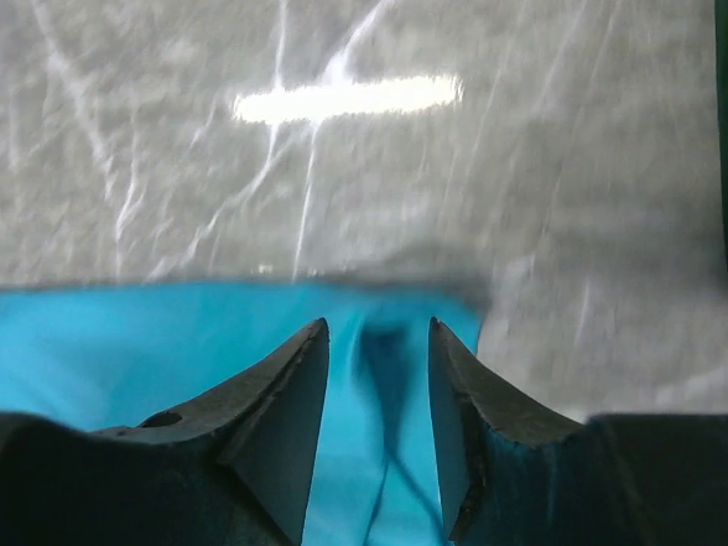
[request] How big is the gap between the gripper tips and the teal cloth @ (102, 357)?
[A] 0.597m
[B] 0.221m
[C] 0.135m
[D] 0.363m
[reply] [B] 0.221m
